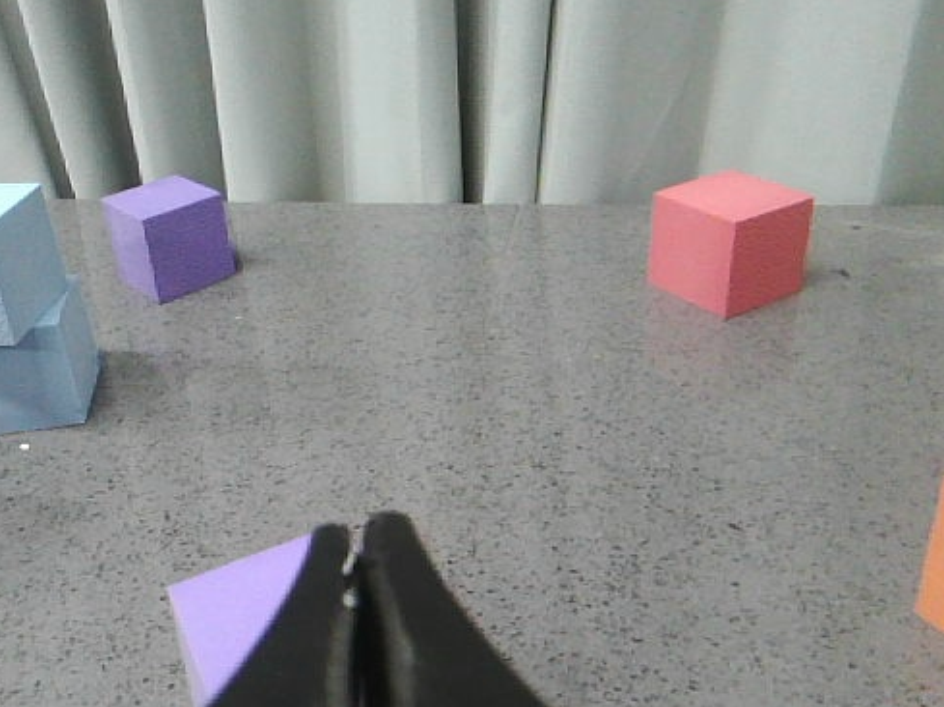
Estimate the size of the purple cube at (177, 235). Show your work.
Actual size ≈ 7.6 cm
Opposite edges: (116, 255), (224, 221)
Size in pixels = sqrt((224 - 116)^2 + (255 - 221)^2) = 113 px
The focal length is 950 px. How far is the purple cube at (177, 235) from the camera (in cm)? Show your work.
Distance = focal length * actual size / size in pixels = 950 * 7.6 / 113 = 63.9 cm
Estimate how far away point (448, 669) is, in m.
0.079
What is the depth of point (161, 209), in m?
0.606
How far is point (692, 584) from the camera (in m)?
0.366
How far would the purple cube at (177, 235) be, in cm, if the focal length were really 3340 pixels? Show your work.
Distance = focal length * actual size / size in pixels = 3340 * 7.6 / 113 = 224.6 cm
